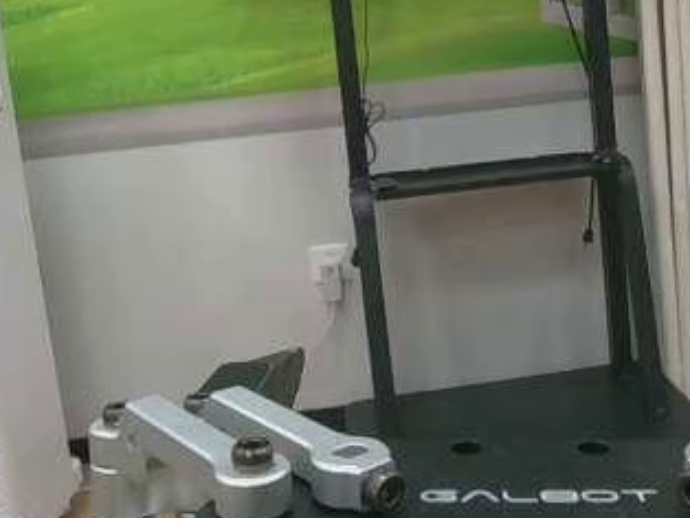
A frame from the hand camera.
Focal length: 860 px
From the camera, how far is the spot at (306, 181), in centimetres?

191.4

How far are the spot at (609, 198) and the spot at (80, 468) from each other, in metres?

1.166

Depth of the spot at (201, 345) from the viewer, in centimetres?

201.2

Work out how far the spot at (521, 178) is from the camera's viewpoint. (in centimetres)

158.8

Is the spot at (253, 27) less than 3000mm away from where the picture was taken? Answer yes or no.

Yes

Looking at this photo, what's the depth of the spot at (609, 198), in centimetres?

178.0

